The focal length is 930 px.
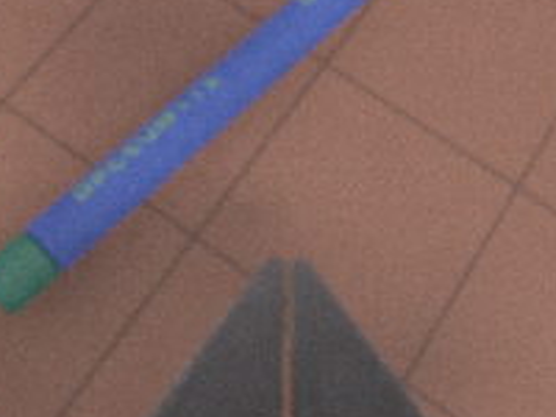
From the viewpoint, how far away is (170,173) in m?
0.177

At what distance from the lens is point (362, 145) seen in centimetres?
19.0

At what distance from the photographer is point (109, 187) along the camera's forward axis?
0.555 feet

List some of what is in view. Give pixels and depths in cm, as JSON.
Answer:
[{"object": "pen", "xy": [179, 132], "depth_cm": 17.5}]

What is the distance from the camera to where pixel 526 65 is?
0.201 meters
